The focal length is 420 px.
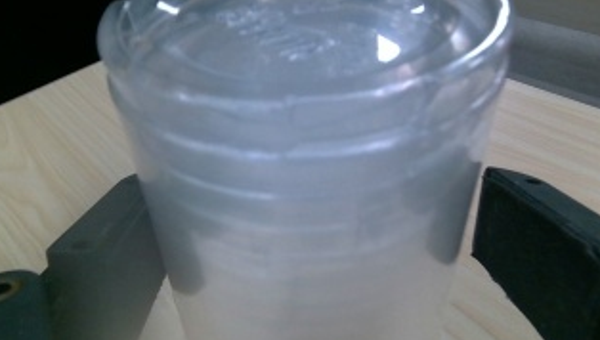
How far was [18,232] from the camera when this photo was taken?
272 mm

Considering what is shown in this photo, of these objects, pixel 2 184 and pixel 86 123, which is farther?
pixel 86 123

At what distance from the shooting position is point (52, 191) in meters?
0.298

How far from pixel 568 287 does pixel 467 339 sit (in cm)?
15.1

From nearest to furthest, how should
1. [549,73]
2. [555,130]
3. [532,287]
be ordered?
[532,287]
[555,130]
[549,73]

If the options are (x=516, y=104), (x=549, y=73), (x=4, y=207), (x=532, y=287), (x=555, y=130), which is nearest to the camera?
(x=532, y=287)

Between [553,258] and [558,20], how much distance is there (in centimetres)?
158.0

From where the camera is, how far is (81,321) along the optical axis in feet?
0.224

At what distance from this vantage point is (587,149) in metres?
0.301

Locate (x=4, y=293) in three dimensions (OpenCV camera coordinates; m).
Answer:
(-0.044, 0.018, 0.060)

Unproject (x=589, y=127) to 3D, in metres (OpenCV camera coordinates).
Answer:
(0.220, -0.033, 0.320)

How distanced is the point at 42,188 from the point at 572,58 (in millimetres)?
1574

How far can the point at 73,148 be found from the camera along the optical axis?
1.099 feet

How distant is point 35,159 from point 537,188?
0.356 m

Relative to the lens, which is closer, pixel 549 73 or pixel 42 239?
pixel 42 239

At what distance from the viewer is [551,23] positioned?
1.373 m

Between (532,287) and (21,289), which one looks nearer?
(21,289)

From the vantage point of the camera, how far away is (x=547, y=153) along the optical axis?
0.987 ft

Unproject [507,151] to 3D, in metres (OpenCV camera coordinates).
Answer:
(0.150, -0.013, 0.304)

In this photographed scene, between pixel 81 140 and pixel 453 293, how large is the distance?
0.304m

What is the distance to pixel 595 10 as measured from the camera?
1.269 meters

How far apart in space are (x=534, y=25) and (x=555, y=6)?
8.6cm

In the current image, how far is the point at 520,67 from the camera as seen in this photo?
149.8 centimetres
